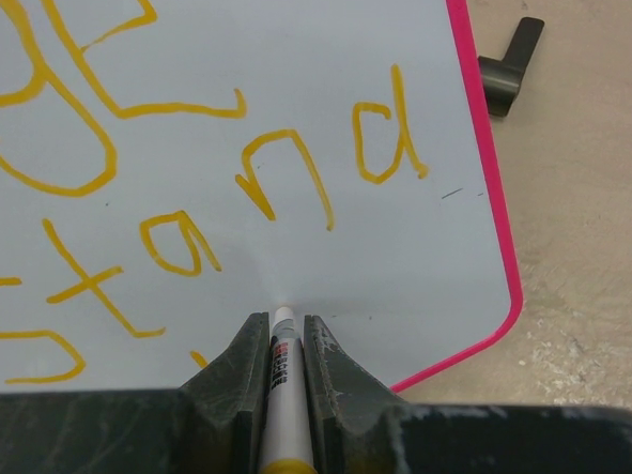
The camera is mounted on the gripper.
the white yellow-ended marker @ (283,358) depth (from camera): 4.5 inches.
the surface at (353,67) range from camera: 5.9 inches.
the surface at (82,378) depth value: 7.3 inches.
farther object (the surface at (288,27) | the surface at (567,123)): The surface at (567,123).
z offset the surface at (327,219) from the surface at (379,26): 1.3 inches.
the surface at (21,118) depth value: 5.2 inches.
